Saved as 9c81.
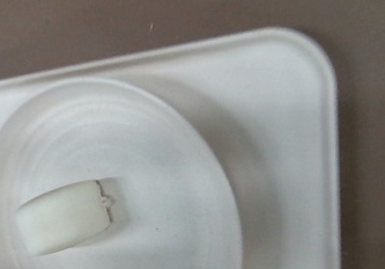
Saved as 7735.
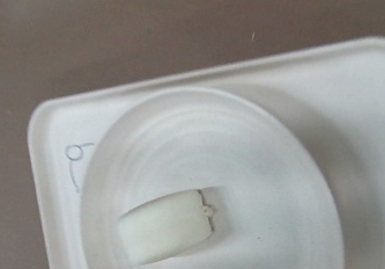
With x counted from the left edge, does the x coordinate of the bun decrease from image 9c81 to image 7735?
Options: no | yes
no
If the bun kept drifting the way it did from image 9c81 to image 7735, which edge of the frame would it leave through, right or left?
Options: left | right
right
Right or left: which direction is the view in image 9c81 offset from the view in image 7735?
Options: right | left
right
